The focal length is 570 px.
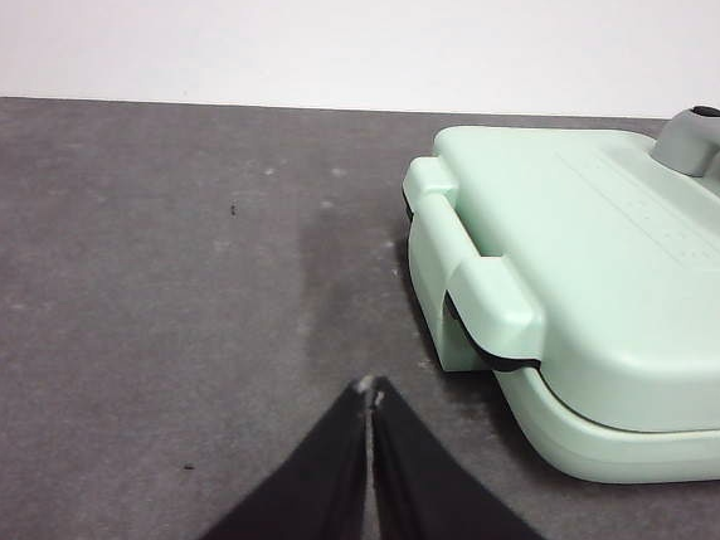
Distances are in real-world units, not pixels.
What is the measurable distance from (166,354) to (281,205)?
192 millimetres

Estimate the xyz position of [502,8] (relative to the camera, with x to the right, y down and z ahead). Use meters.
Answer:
(0.167, -0.307, 0.664)

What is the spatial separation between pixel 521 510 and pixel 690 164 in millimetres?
228

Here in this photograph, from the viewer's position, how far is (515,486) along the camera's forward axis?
254mm

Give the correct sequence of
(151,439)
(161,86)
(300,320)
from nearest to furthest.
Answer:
(151,439), (300,320), (161,86)

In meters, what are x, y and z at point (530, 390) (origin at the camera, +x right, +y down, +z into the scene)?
(0.069, 0.049, 0.233)

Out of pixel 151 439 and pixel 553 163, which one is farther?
pixel 553 163

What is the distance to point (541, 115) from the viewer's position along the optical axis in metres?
0.743

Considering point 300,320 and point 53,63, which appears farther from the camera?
point 53,63

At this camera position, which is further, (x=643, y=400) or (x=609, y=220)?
(x=609, y=220)

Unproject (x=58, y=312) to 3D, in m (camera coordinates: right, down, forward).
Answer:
(-0.175, 0.025, 0.337)

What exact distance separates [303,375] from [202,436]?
0.060 m

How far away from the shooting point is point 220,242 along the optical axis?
1.364 ft

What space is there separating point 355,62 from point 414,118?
97 millimetres

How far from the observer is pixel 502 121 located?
2.323 feet

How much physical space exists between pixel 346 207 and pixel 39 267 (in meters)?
0.227

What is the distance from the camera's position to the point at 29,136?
0.558 meters

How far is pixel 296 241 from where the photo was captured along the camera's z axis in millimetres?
423

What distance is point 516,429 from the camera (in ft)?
0.928

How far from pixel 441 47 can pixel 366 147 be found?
18.8cm

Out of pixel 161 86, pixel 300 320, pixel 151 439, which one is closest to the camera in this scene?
pixel 151 439

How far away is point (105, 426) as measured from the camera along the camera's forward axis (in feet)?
0.886

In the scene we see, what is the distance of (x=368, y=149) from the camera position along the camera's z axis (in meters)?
0.591
